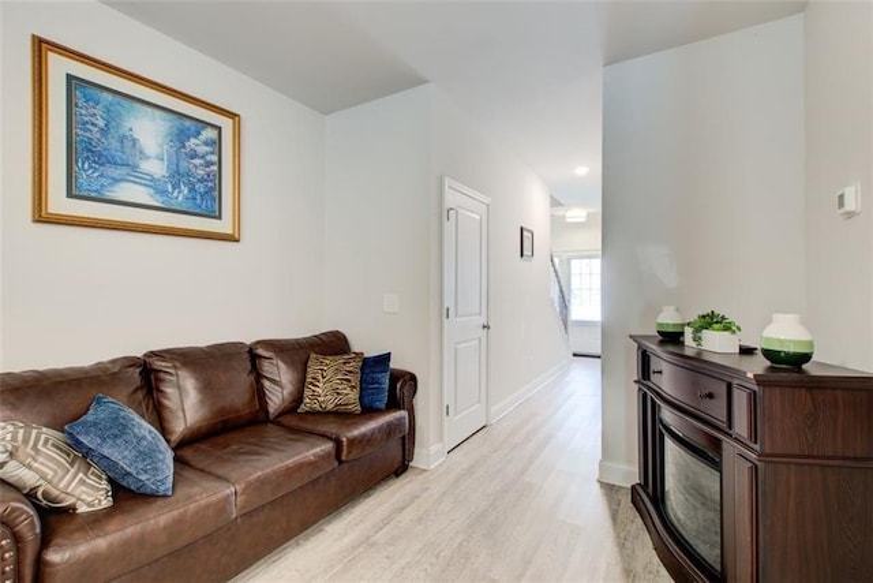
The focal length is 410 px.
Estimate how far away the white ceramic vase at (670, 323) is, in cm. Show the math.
Edge pixels: (670, 305), (670, 341)
Actual span ≈ 18.7 cm
Span in pixels = 341 - 305 = 36 px
Depth = focal length × actual span / span in pixels = 410 × 18.7 / 36 = 213.0 cm
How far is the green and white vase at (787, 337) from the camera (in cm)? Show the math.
Edge pixels: (787, 313), (787, 366)
Actual span ≈ 17.1 cm
Span in pixels = 366 - 313 = 53 px
Depth = focal length × actual span / span in pixels = 410 × 17.1 / 53 = 132.3 cm
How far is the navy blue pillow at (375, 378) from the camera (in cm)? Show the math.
Edge pixels: (375, 354), (374, 411)
Actual span ≈ 37.9 cm
Span in pixels = √((375 - 374)² + (411 - 354)²) = 57 px
Depth = focal length × actual span / span in pixels = 410 × 37.9 / 57 = 272.6 cm
